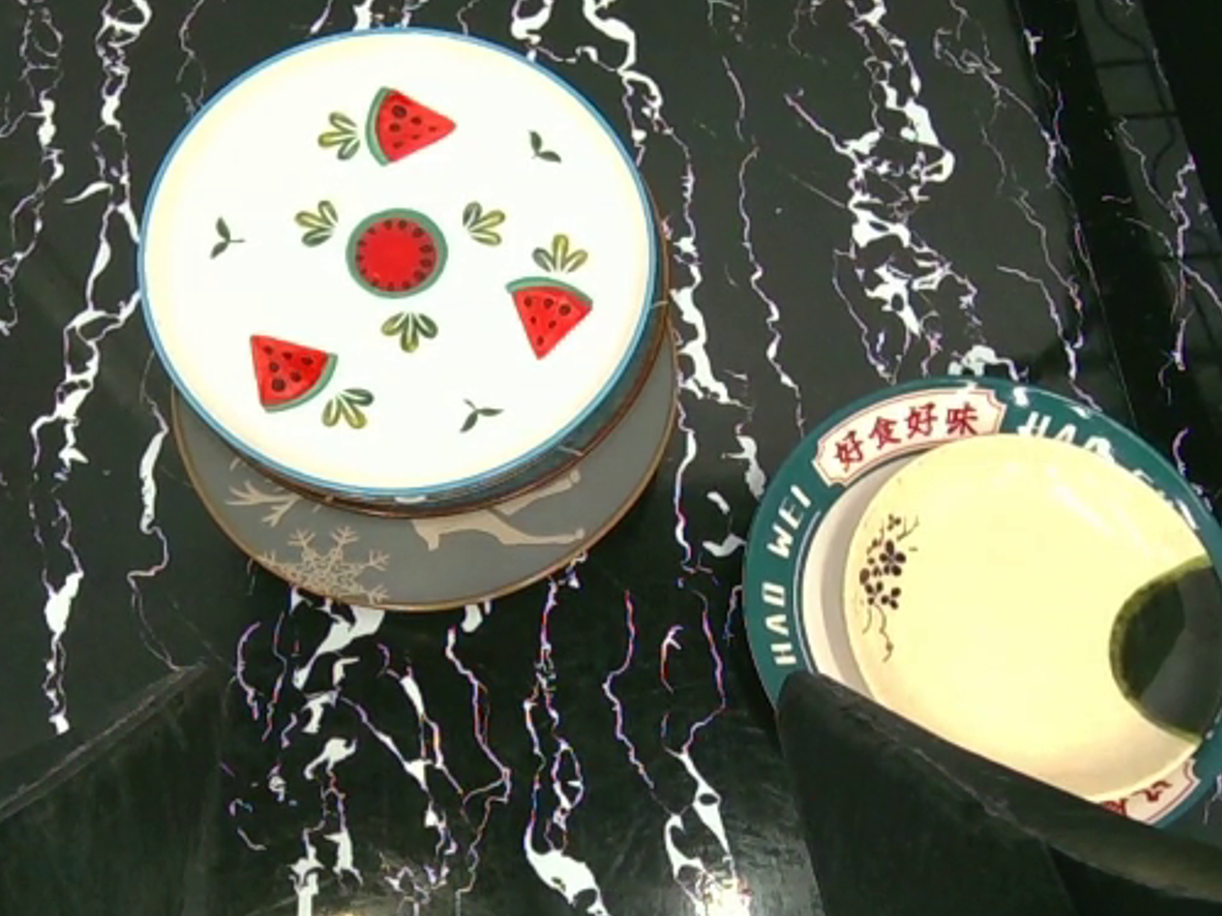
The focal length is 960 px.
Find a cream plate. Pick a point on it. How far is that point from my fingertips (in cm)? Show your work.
Where the fingertips would meet: pixel (507, 698), depth ~ 14.9 cm
Cream plate: pixel (400, 246), depth ~ 39.4 cm
Ahead = object depth - fingertip depth = 39.4 - 14.9 = 24.5 cm
Right of the fingertips ~ -4.8 cm
Down from the fingertips ~ -15.5 cm
Distance = sqrt(ahead**2 + right**2 + down**2) = sqrt(24.5**2 + (-4.8)**2 + (-15.5)**2) = 29.4 cm
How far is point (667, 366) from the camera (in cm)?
39.9
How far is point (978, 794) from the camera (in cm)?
9.5
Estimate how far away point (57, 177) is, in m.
0.477
